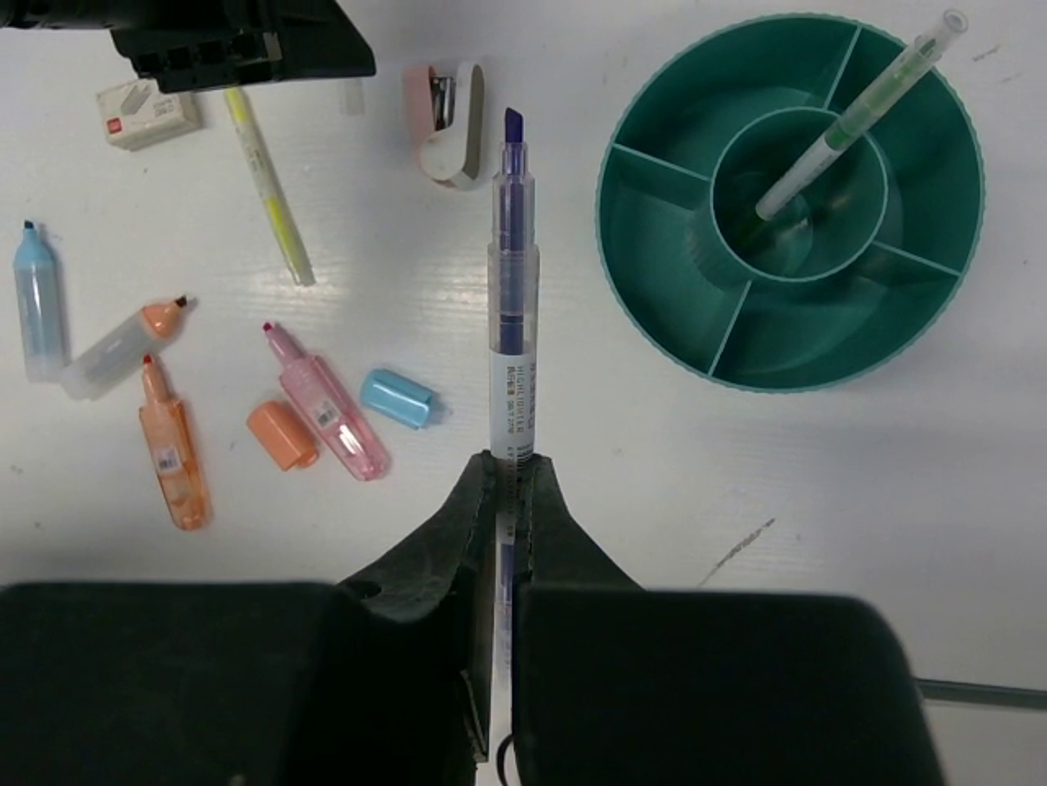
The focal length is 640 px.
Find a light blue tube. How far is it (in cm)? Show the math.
Location: (35, 261)
Endpoints: (30, 221), (48, 380)
Size in pixels = sqrt((48 - 30)**2 + (380 - 221)**2) = 160 px
Physical size ~ 10.2 cm
Distance from the camera = focal length * physical size / size in pixels = 640 * 10.2 / 160 = 40.8 cm
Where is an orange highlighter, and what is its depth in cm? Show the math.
Location: (166, 424)
Endpoints: (146, 356), (194, 529)
Size in pixels = sqrt((194 - 146)**2 + (529 - 356)**2) = 180 px
Physical size ~ 11.4 cm
Distance from the camera = focal length * physical size / size in pixels = 640 * 11.4 / 180 = 40.5 cm
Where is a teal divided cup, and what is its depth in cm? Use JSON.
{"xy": [797, 302], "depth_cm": 32.5}
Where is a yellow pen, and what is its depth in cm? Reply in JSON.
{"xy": [285, 230], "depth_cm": 38.2}
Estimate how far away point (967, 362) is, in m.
0.335
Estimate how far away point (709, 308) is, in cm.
32.8
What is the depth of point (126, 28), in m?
0.236
